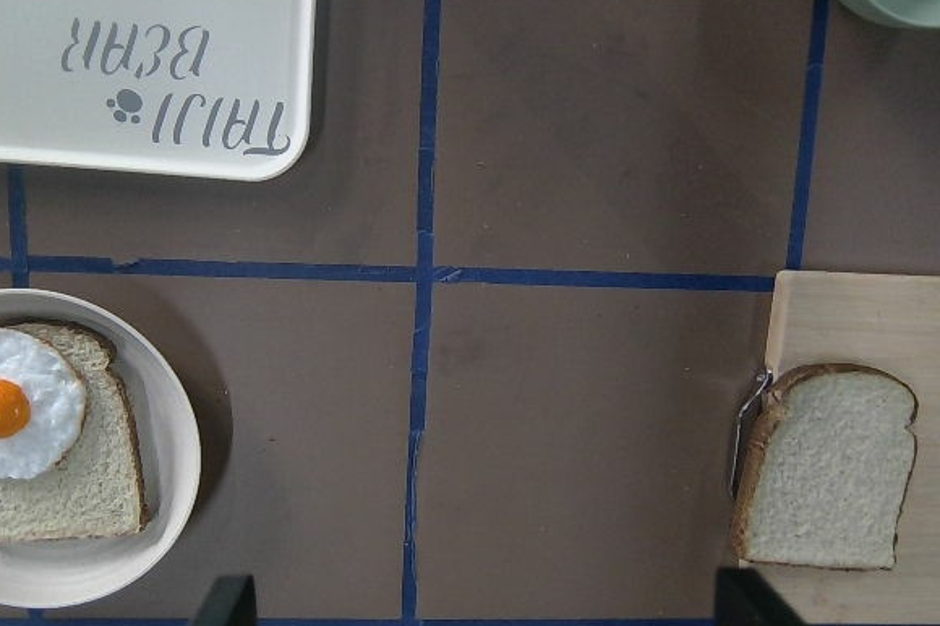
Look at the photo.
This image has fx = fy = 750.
<question>In gripper-forward terms, how far away is the bread at (x=830, y=454) from the tips?
[A] 183 mm
[B] 310 mm</question>
<answer>B</answer>
<question>Should the TCP slide left or right to align with the fried egg?
[A] right
[B] left</question>
<answer>B</answer>
<question>Relative to the gripper, how far over to the left or right is the plate at (x=44, y=574)?
[A] left by 254 mm
[B] right by 254 mm</question>
<answer>A</answer>
